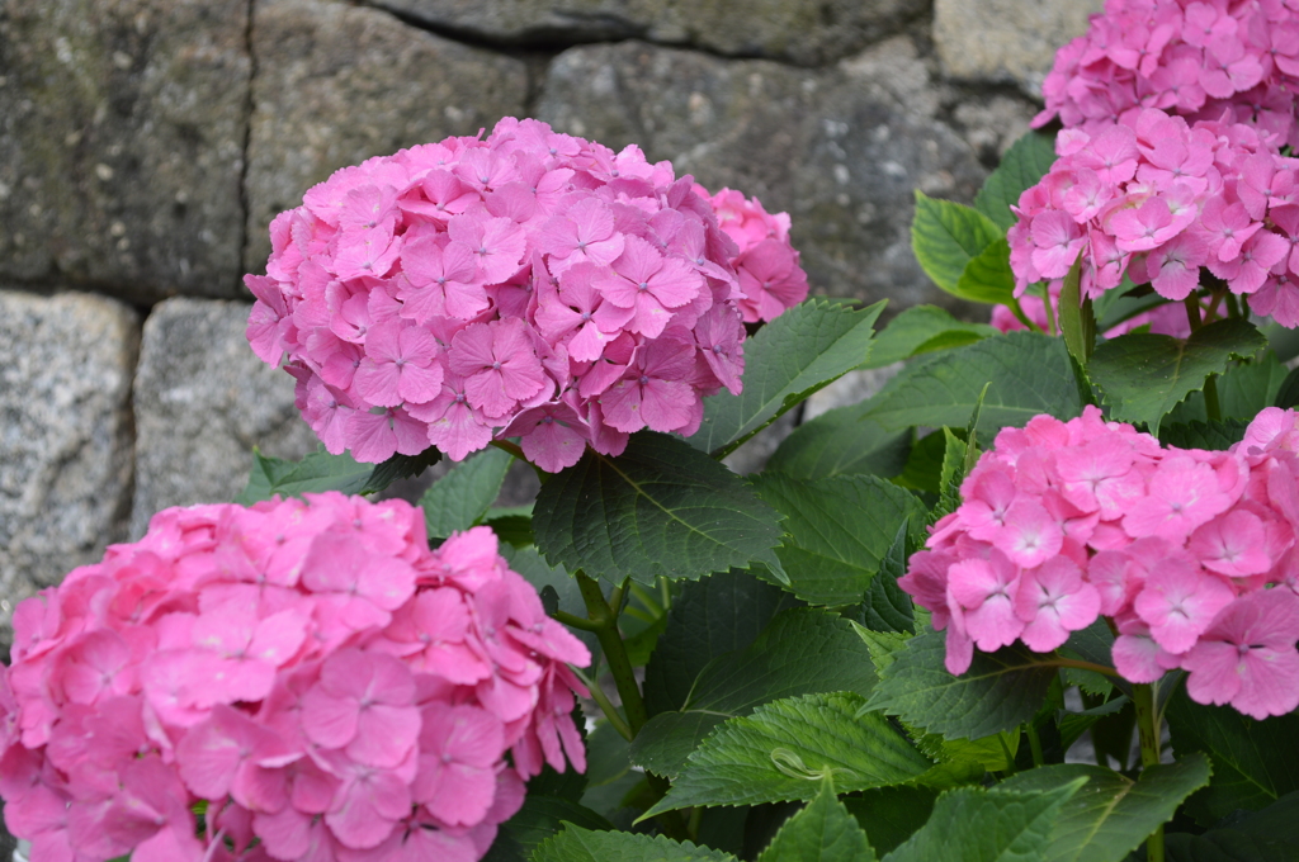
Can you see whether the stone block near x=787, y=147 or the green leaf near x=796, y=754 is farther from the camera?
stone block
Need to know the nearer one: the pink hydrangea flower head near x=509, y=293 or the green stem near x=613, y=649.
pink hydrangea flower head
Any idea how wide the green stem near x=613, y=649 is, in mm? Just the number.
8
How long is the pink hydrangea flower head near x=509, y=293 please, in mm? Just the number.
184
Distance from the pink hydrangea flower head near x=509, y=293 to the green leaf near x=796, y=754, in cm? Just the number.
17.6
